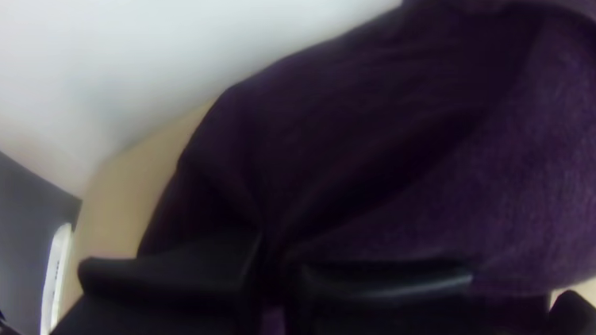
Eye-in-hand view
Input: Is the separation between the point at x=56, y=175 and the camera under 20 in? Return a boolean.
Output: false
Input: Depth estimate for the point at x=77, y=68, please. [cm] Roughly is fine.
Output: I'd say 43 cm.
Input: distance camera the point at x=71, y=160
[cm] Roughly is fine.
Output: The point at x=71, y=160 sits about 79 cm away.
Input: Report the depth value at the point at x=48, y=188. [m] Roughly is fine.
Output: 1.07 m from the camera.
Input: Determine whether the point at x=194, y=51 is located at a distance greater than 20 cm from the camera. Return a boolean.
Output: true
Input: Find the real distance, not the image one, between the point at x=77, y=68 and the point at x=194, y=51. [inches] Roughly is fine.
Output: ~12 in
